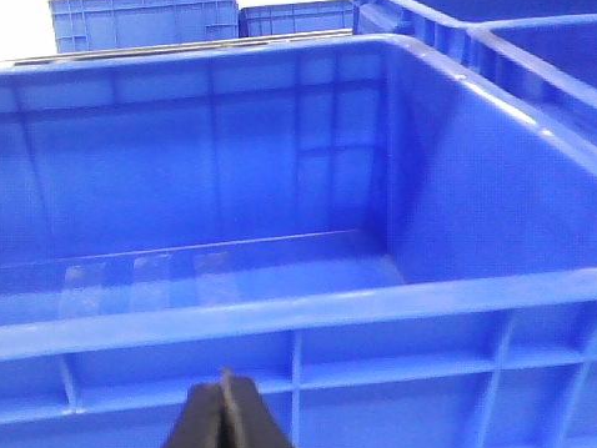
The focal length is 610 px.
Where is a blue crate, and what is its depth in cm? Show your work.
Location: (196, 14)
Edge pixels: (54, 26), (236, 12)
Size in pixels = sqrt((236 - 54)**2 + (26 - 12)**2) = 183 px
Real size ~ 41.4 cm
Distance from the camera = focal length * real size / size in pixels = 610 * 41.4 / 183 = 138.0 cm
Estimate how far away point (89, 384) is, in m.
0.182
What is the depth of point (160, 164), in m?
0.474
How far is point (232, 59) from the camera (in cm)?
43.8
